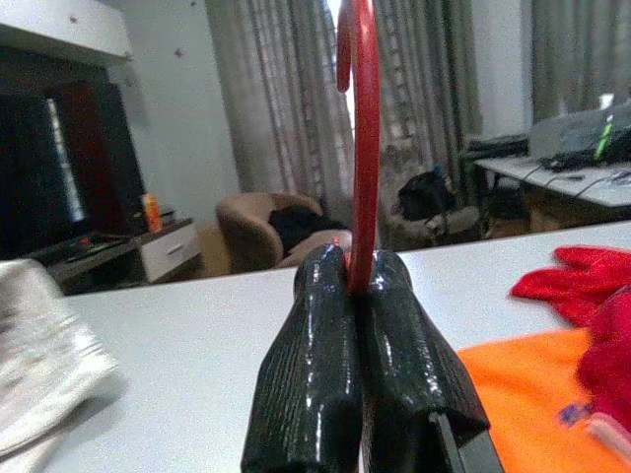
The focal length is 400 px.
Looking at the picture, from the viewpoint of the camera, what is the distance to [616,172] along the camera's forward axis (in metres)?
1.113

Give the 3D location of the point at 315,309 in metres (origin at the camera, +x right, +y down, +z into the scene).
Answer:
(0.000, 0.013, 0.070)

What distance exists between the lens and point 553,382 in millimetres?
254

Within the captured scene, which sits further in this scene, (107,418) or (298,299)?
(107,418)

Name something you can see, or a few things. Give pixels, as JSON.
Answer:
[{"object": "red hanger", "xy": [361, 147]}]

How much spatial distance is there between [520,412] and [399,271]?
20.4 cm

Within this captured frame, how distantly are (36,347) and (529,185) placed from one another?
133.6 cm

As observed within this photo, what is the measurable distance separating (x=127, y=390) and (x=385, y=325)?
43.2 centimetres

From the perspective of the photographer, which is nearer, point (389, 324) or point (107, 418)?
point (389, 324)

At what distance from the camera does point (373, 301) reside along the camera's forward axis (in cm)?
7.5

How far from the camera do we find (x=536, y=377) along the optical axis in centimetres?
26.2

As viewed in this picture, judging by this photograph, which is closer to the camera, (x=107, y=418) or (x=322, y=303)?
(x=322, y=303)

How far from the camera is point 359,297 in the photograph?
0.079 m

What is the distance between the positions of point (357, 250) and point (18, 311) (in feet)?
1.459

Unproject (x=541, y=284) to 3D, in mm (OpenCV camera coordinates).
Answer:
(266, 58, 474)

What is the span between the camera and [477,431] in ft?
0.202

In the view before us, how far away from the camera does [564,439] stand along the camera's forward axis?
206 mm

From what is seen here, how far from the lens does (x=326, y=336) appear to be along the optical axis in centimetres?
6.5
